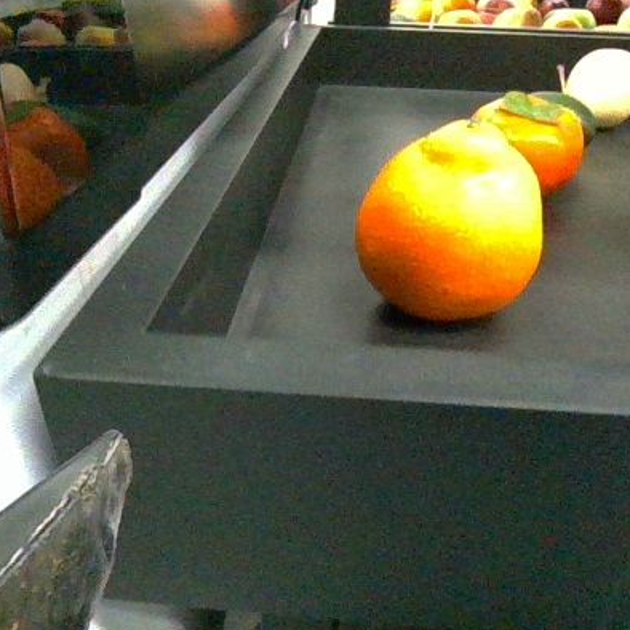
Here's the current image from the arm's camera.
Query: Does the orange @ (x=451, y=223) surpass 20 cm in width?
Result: No
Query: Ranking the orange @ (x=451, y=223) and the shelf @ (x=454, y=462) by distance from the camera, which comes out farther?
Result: orange
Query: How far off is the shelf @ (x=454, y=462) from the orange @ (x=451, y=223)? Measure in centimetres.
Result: 12.5
